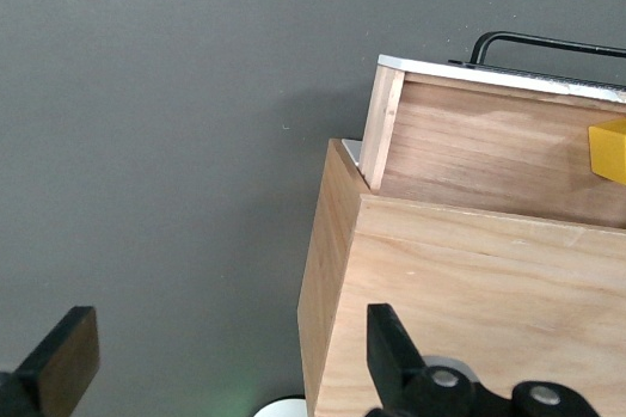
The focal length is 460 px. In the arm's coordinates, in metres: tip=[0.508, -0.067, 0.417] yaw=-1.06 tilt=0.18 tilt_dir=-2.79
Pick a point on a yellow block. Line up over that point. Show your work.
Yellow block: at (613, 140)
Spot straight below the gripper: (263, 121)
Offset right in the image: about 0.324 m
Offset up in the image: about 0.004 m
Image right, in the arm's axes = (cos(yaw), sin(yaw)) = (cos(-1.06), sin(-1.06)) = (0.489, -0.872)
Image up, in the arm's axes = (-sin(yaw), cos(yaw)) = (0.872, 0.489)
Move = offset right * image right + offset up * image up = 0.324 * (0.489, -0.872) + 0.004 * (0.872, 0.489) = (0.162, -0.281) m
Target = tip + move = (0.508, -0.067) + (0.162, -0.281) = (0.670, -0.348) m
Distance to move = sqrt(0.162^2 + (-0.281)^2) = 0.324 m
Already lined up (within 0.02 m)? 0.324 >= 0.02, so no
